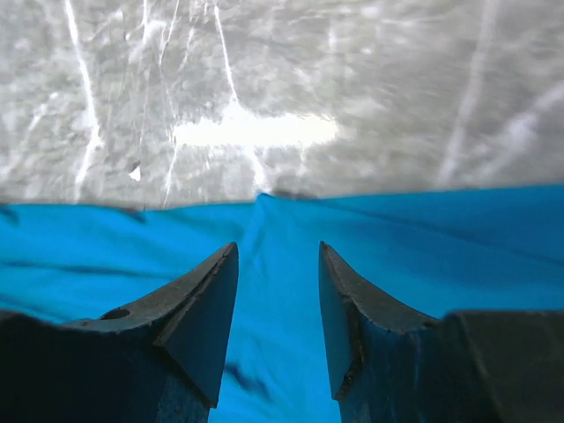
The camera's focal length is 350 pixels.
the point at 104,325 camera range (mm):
63
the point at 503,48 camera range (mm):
165
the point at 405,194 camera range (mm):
189
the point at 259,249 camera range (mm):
217
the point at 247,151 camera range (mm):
215
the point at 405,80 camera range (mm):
181
